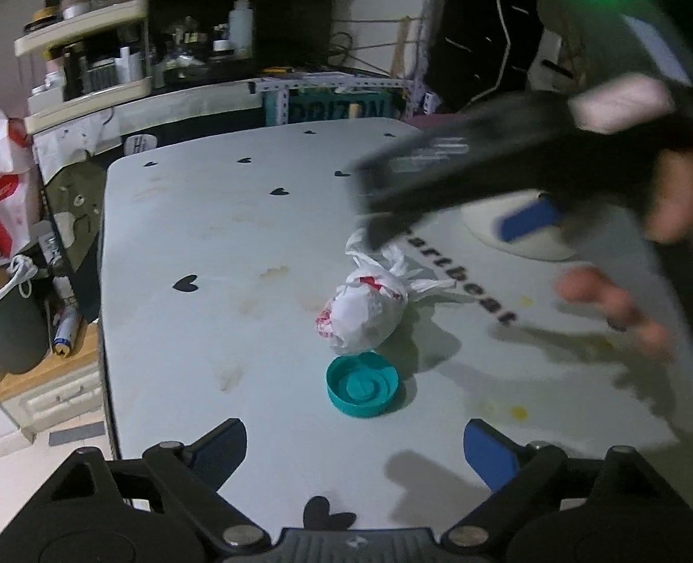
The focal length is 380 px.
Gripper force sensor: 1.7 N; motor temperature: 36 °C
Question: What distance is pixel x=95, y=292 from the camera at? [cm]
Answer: 90.5 centimetres

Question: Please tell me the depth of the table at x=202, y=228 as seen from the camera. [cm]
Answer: 43.9 centimetres

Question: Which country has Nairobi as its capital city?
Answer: Nairobi is the capital city of Kenya.

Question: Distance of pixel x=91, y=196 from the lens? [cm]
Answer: 78.3 centimetres

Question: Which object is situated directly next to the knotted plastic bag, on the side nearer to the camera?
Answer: A round teal lid is next to the knotted plastic bag.

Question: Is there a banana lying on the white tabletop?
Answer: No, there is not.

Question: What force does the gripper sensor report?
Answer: 1.7 N

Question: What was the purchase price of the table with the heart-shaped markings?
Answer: The photo cannot show its price.

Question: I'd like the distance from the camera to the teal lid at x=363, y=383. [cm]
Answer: 26.6 centimetres

